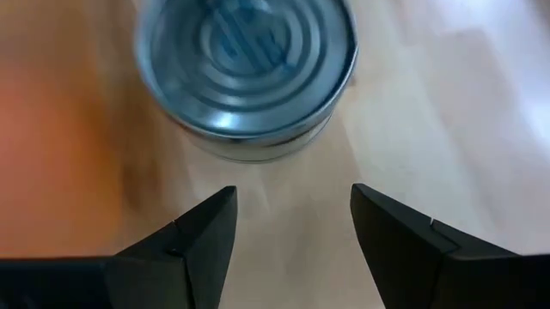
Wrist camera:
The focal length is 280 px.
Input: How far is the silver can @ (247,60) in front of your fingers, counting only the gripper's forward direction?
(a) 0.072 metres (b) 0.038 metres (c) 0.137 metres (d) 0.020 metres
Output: d
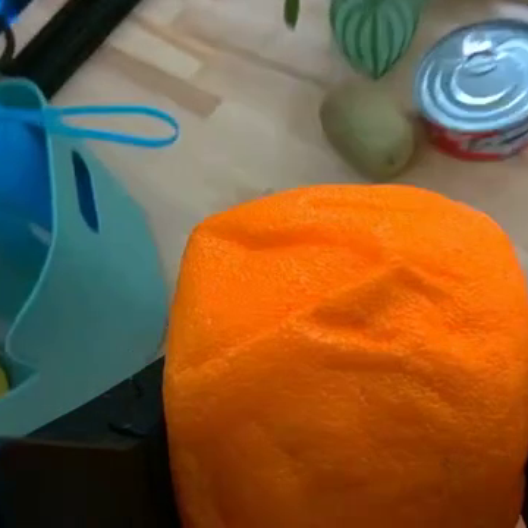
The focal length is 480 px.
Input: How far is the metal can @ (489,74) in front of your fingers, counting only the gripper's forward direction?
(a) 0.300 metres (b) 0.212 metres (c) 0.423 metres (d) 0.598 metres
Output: b
